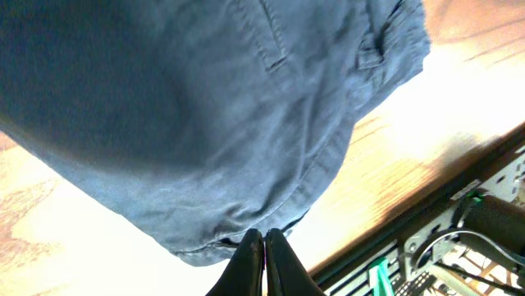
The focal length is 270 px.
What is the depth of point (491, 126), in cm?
31.8
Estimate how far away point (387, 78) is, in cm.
21.6
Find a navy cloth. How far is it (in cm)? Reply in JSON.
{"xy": [186, 102], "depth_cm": 15.4}
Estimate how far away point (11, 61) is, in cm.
11.8
